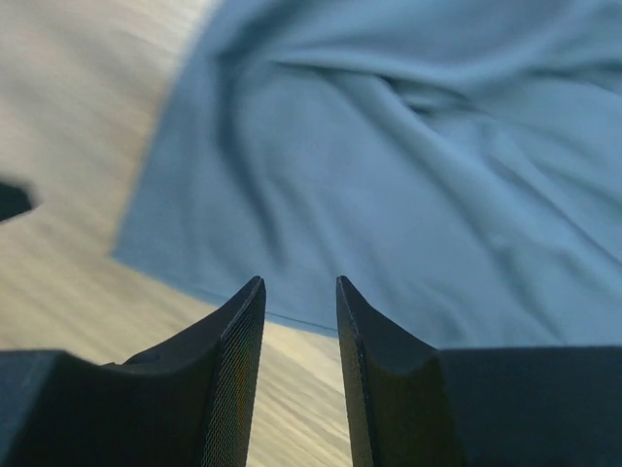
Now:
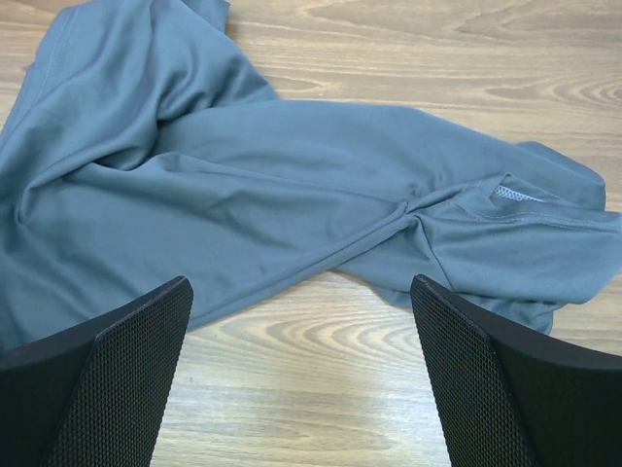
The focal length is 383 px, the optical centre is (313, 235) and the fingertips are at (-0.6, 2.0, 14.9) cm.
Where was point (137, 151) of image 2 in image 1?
[445, 94]
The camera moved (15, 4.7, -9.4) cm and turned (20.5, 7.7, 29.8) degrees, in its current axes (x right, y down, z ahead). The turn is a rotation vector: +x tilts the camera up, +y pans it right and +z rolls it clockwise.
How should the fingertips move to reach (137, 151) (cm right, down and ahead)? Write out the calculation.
Same point in image 1: (445, 94)
Lens distortion: small
With the camera's turn undone = (445, 94) rotated by (-20.5, -7.7, -29.8) degrees = (339, 204)
Parallax in x = 339 - 137 = 202 px
Pixels from centre = 339 - 313 = 26 px
Depth = (focal length * move right - pixels from centre * move ahead) / parallax = (383 * 15 - 26 * (-9.4)) / 202 = (5745 - (-244.4)) / 202 = 5989.4 / 202 = 29.7 cm
Right of the camera ≈ -13.8 cm
Down from the camera ≈ -6.6 cm
Offset = (right, down, depth) - fingertips = (-13.8, -6.6, 29.7) - (-0.6, 2.0, 14.9) = (-13.2, -8.6, 14.8) cm
Is that point where the fingertips would close? no
